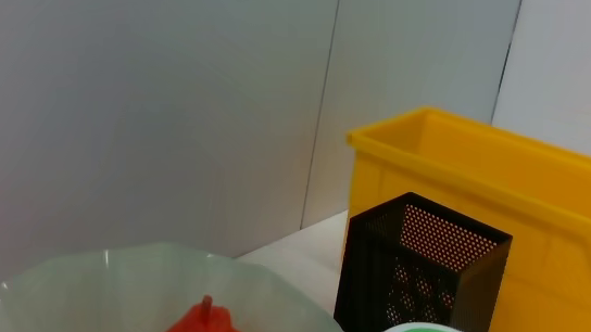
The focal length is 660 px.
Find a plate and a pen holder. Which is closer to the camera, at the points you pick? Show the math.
Plate: pixel (79, 290), depth ≈ 39.7 cm
Pen holder: pixel (423, 268), depth ≈ 35.9 cm
Depths: 35.9 < 39.7
Closer to the camera: pen holder
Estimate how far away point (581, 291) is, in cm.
42.2
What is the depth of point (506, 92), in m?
0.87
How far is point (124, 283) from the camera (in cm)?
41.4
